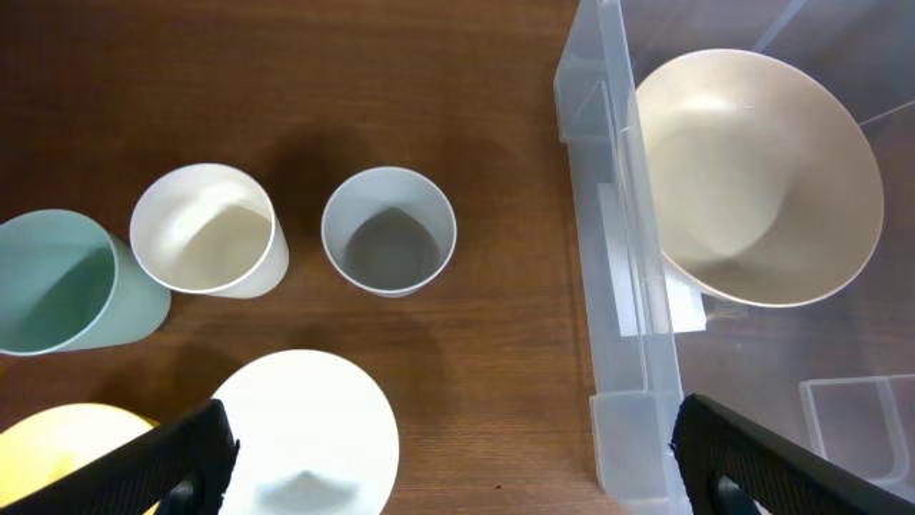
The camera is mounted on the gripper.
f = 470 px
Q1. Can you tell me whether the white bowl located at [767, 186] or the whitish cup located at [208, 242] is farther from the gripper's fingertips?
A. the white bowl B. the whitish cup
A1. A

Q2. If you compare how far the green cup located at [83, 301] and the white plate located at [312, 422] are from the gripper's fingertips, which one is farther?
A. the green cup B. the white plate
A2. A

